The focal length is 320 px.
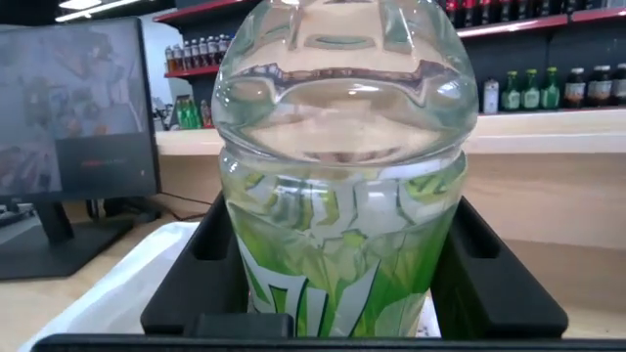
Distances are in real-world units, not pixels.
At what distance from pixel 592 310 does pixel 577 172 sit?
0.556 ft

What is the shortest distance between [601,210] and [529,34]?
163.4cm

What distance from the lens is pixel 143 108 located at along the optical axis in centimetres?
51.4

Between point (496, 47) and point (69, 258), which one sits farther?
point (496, 47)

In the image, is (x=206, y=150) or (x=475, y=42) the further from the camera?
(x=475, y=42)

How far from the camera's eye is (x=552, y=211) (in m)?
0.43

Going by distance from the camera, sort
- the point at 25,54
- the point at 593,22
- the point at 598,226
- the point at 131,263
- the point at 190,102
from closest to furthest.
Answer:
1. the point at 131,263
2. the point at 598,226
3. the point at 25,54
4. the point at 593,22
5. the point at 190,102

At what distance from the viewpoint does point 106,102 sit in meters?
0.52

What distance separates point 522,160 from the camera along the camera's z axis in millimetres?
424

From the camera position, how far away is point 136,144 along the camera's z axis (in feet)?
1.70

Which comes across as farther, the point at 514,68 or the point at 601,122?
the point at 514,68

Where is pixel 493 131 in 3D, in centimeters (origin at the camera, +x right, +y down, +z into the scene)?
(20.0, -4.8, 35.1)

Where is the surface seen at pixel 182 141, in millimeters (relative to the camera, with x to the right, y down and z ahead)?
(-218, -57, 540)

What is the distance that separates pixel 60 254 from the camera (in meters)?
0.56

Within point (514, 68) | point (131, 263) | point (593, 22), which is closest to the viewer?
point (131, 263)

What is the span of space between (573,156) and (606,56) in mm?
1711

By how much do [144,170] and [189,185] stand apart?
134mm

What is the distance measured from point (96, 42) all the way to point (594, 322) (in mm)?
742

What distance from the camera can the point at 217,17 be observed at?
2055mm

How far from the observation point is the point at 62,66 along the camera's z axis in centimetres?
51.4

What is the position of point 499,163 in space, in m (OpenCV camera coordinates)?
(0.256, -0.015, 0.437)

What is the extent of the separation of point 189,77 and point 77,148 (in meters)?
1.87

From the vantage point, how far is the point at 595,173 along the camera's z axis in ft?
1.30
